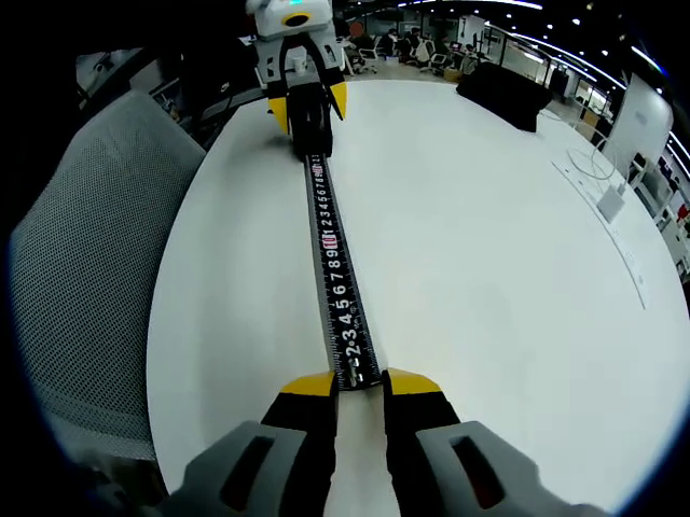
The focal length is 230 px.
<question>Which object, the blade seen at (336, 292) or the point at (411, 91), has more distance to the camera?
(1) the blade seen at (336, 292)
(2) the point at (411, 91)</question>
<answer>2</answer>
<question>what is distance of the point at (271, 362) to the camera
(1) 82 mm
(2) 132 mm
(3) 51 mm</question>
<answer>2</answer>
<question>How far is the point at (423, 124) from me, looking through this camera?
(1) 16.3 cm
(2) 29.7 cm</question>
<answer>2</answer>
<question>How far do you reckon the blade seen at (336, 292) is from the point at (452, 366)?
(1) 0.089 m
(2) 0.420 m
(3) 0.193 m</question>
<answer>1</answer>
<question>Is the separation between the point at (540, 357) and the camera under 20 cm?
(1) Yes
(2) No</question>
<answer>1</answer>
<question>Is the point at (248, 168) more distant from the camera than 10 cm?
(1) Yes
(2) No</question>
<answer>1</answer>
